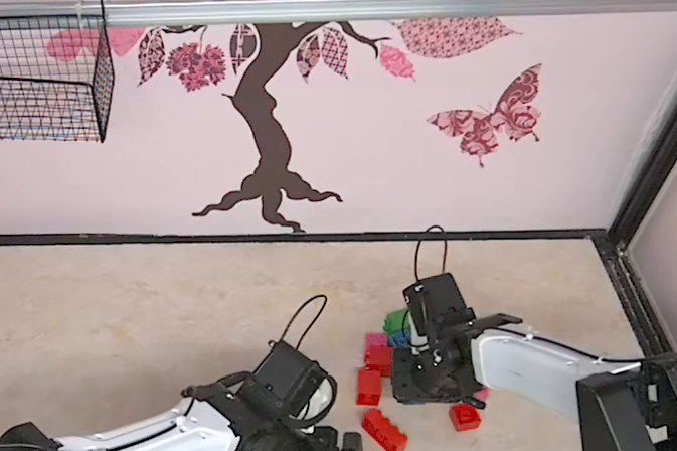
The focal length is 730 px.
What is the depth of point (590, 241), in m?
1.249
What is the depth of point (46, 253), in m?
1.234
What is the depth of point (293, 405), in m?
0.742
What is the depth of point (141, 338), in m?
1.104
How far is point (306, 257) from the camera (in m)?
1.218
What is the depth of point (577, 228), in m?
1.282
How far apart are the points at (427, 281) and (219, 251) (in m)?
0.467
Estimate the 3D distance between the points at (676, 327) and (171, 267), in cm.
81.7
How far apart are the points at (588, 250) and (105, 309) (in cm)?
81.6
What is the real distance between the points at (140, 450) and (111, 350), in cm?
54.9
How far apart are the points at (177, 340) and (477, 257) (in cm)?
52.0
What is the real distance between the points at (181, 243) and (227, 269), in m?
0.104
